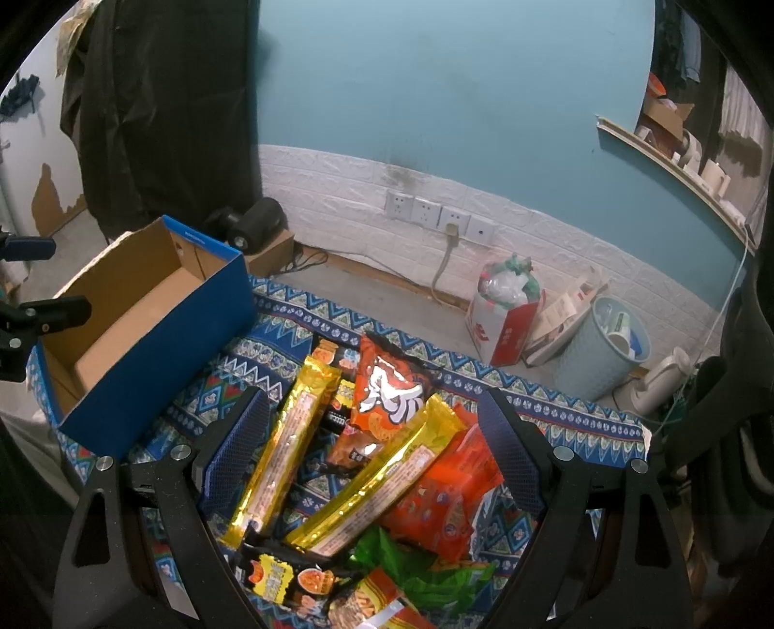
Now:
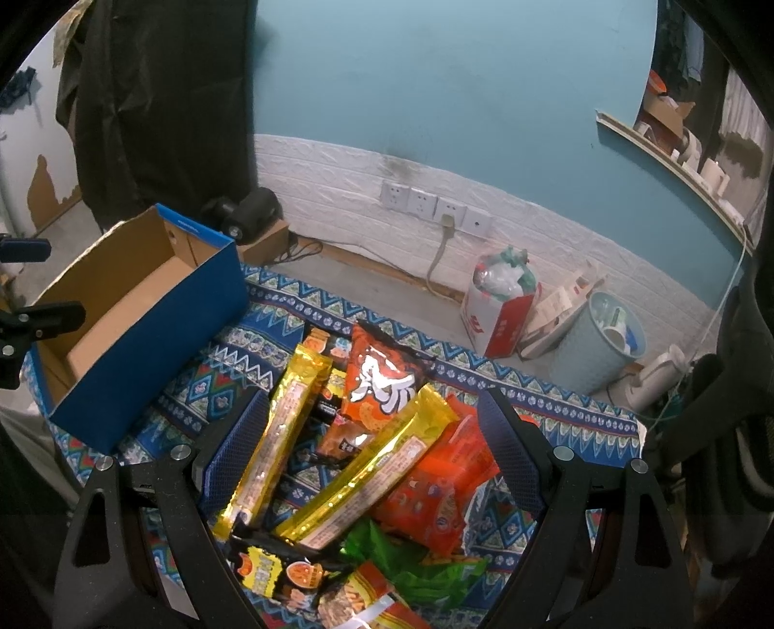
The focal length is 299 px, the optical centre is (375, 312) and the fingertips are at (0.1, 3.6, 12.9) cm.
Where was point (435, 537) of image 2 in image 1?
[444, 544]
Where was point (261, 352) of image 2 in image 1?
[271, 363]
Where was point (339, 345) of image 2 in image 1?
[347, 356]
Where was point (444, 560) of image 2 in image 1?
[453, 565]
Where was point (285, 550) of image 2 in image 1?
[296, 558]
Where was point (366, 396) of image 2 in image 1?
[375, 407]
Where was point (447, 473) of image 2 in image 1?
[455, 481]
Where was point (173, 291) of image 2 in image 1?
[182, 303]
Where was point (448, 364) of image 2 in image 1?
[454, 374]
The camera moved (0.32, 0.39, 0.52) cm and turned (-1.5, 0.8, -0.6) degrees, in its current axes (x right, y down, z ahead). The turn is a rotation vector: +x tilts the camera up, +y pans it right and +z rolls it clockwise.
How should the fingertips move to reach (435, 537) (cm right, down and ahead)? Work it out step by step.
Match in image 1: (444, 544)
Lens distortion: too large to triangulate
Depth by eye ≈ 17.8 cm
Right of the camera ≈ 4.6 cm
Down from the camera ≈ 17.3 cm
From the fingertips = (right, down, depth) - fingertips = (4.6, 17.3, 17.8) - (0.1, 3.6, 12.9) = (4.5, 13.7, 4.9) cm
Between the fingers? no
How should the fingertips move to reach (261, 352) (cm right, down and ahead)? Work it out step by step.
Match in image 1: (271, 363)
Lens distortion: small
Without the rotation = (271, 363) rotated by (1.5, -0.8, 0.6) degrees = (266, 354)
Disparity in x = 266 - 261 = 5 px, too small to triangulate
Depth by eye ≈ 34.4 cm
Right of the camera ≈ -13.8 cm
Down from the camera ≈ 4.8 cm
From the fingertips = (right, down, depth) - fingertips = (-13.8, 4.8, 34.4) - (0.1, 3.6, 12.9) = (-13.9, 1.2, 21.5) cm
Between the fingers? no
